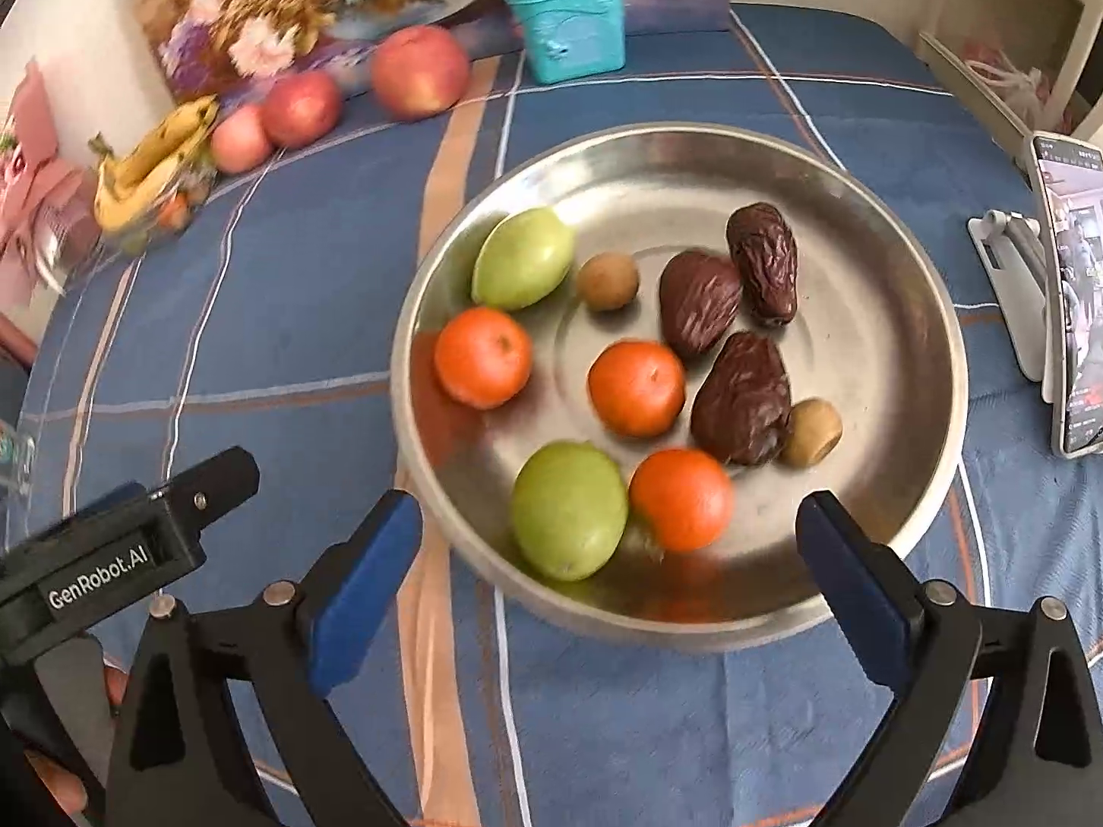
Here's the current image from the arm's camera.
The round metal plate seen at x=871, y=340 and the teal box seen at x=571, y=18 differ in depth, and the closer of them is the round metal plate.
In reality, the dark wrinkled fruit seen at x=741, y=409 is 0.03m wide.
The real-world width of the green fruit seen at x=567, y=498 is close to 0.04m.
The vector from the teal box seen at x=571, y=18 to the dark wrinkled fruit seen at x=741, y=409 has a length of 0.28m.
